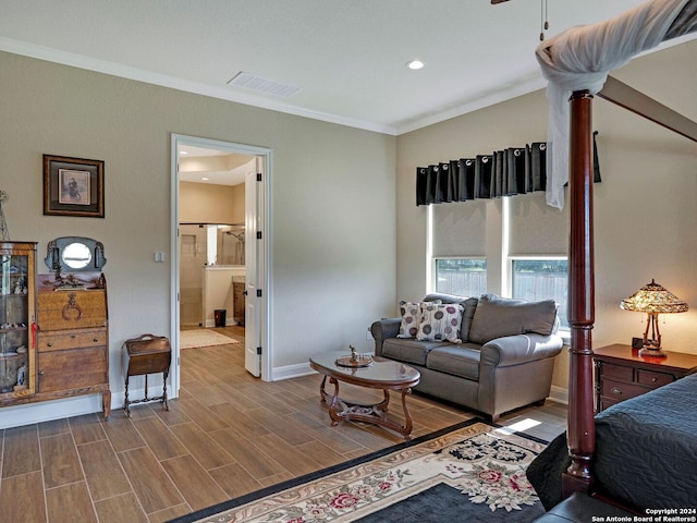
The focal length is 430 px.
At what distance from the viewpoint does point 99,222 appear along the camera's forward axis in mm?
3779

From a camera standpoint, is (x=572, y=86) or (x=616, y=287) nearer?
(x=572, y=86)

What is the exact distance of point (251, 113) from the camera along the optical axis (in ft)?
15.1

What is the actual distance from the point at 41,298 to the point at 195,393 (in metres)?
1.63

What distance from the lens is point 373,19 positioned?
9.99 feet

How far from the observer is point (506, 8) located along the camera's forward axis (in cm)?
288

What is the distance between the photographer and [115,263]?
3.84 meters

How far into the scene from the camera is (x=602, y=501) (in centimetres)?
152

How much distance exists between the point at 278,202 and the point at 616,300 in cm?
337

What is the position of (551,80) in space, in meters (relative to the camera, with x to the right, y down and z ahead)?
(0.80, -0.71, 1.71)

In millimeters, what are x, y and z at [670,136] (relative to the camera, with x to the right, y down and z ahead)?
(2449, -949, 3303)

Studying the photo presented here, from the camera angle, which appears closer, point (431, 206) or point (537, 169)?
point (537, 169)

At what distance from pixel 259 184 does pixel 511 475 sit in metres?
3.62

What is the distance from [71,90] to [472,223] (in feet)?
13.2

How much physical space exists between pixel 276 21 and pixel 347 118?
2.24 m

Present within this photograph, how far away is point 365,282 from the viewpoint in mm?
5496

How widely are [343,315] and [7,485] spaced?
3.44m

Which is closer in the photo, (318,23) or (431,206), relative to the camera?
(318,23)

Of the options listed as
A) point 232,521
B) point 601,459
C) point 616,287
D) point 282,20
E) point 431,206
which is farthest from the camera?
point 431,206

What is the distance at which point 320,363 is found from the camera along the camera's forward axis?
3.56m

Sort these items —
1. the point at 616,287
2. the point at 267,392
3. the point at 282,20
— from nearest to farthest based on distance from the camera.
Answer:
the point at 282,20 → the point at 616,287 → the point at 267,392

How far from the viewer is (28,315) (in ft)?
10.7

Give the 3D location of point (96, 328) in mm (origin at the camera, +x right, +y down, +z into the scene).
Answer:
(-2027, 539, 3490)
